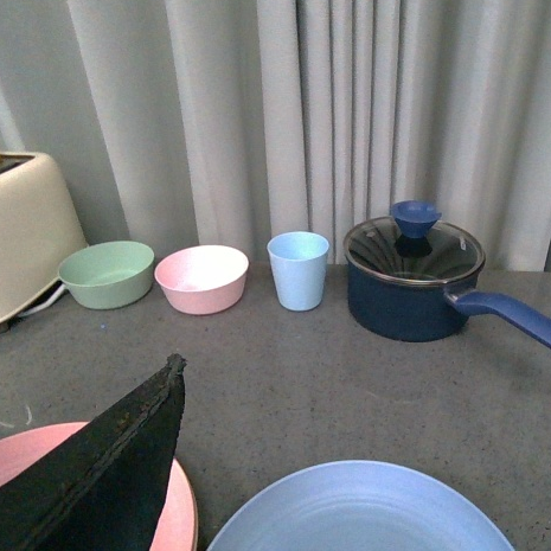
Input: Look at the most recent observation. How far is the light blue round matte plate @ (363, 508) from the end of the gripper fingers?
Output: 30.4 cm
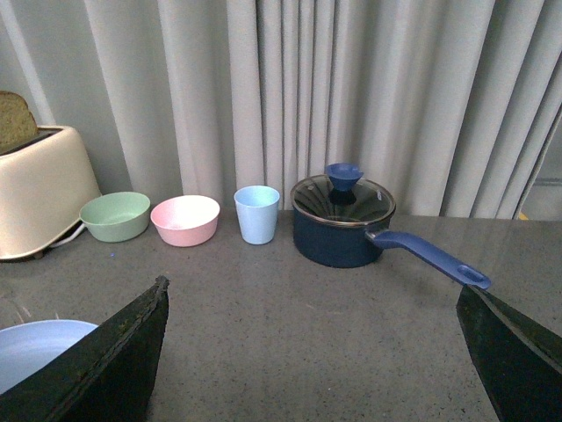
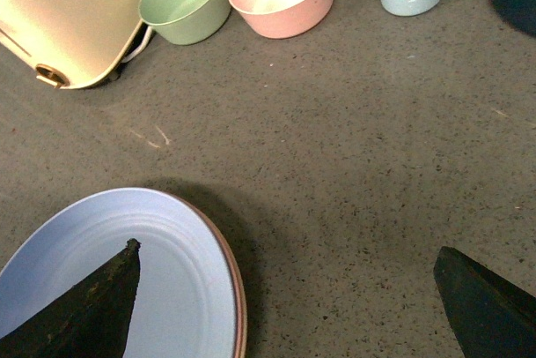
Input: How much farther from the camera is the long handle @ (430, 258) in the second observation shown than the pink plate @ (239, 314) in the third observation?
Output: 20.4 cm
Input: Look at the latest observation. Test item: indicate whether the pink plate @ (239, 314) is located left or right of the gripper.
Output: Left
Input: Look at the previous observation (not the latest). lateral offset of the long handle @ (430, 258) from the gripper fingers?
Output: Right 17.6 cm
